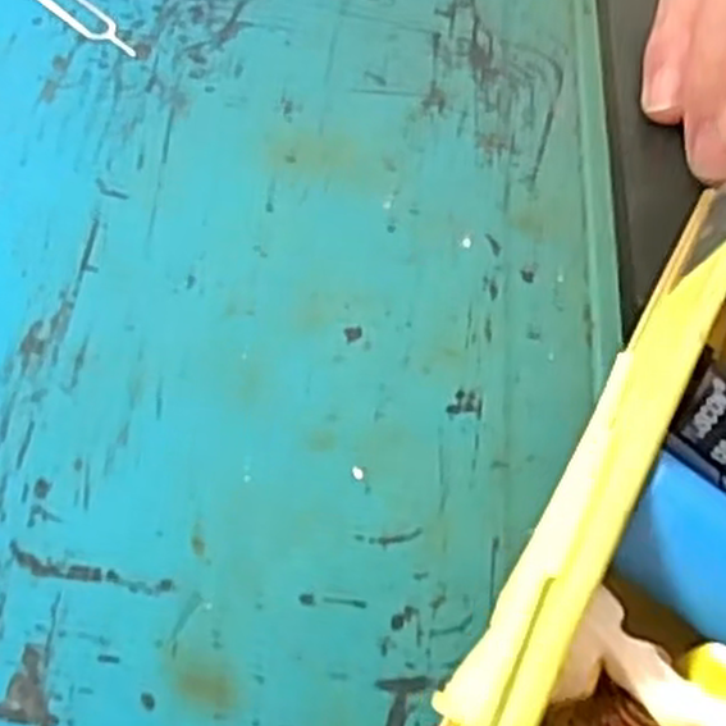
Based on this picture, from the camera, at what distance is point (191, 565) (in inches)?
6.28

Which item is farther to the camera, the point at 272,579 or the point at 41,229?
the point at 41,229

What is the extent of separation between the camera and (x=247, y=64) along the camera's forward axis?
0.21 meters

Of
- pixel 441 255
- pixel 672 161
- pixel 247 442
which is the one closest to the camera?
pixel 247 442

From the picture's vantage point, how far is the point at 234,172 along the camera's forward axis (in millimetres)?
198

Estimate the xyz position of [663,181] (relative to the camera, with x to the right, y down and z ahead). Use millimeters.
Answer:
(63, -39, 213)

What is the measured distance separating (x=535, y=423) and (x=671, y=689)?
0.186 feet

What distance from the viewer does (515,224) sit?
20.0 cm

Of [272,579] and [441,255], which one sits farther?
[441,255]

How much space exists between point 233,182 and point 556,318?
6.8cm

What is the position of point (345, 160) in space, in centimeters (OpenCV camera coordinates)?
(-0.4, -4.2, 20.2)

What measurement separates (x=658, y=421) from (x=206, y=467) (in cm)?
7.2

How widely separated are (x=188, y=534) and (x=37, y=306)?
0.05 m

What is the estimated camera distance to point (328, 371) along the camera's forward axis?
7.05 inches

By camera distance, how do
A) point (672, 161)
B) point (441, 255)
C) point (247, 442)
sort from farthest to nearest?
point (672, 161) > point (441, 255) > point (247, 442)

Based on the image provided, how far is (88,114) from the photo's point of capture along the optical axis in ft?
0.66

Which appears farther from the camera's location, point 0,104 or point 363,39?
point 363,39

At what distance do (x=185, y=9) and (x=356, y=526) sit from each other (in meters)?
0.13

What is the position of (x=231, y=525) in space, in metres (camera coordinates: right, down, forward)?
(-0.022, 0.026, 0.164)

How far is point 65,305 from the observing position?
0.586 ft

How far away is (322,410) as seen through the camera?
0.574 feet

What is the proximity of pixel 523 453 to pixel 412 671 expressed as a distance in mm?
42

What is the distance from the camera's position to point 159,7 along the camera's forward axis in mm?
218
